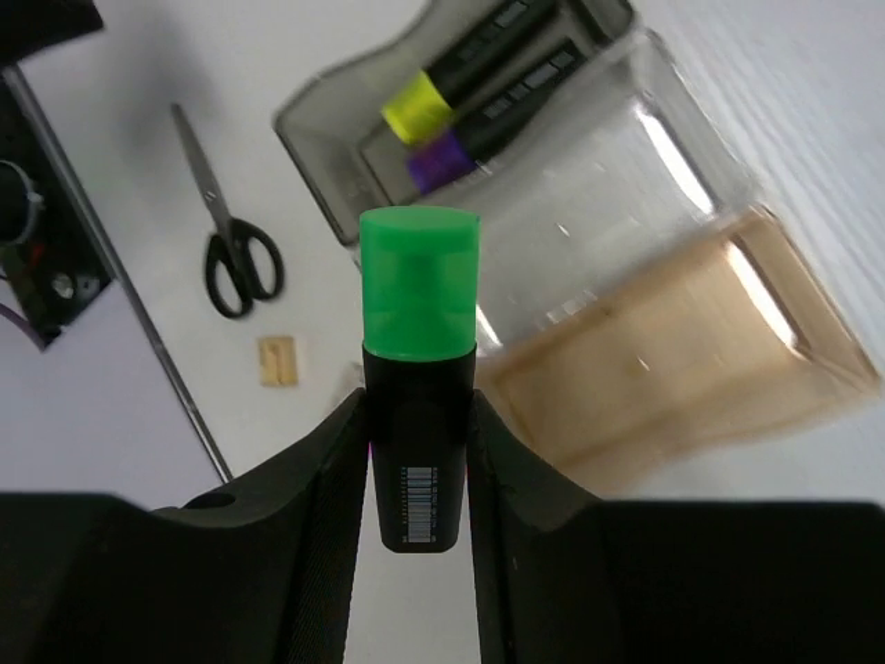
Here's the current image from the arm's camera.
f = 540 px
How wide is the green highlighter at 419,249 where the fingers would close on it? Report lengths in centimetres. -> Around 2.5 centimetres across.
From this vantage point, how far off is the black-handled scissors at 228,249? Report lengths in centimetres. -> 36.7 centimetres, roughly.
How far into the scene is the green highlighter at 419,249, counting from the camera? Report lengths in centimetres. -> About 10.7 centimetres.
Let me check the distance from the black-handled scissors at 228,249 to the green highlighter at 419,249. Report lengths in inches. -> Close to 11.8 inches.
